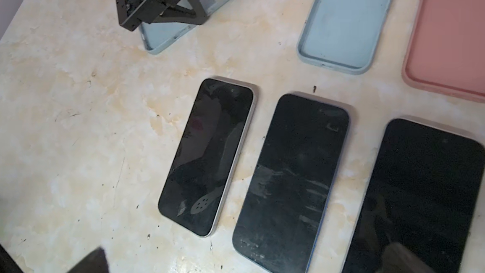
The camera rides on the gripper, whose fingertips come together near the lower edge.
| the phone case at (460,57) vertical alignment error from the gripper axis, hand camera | 0.5 inches up |
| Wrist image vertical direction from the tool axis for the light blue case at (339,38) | Up |
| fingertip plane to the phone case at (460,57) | 6.7 inches |
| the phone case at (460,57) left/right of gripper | Right |
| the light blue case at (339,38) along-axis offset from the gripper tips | 8.8 inches |
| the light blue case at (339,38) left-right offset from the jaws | 3.6 inches right |
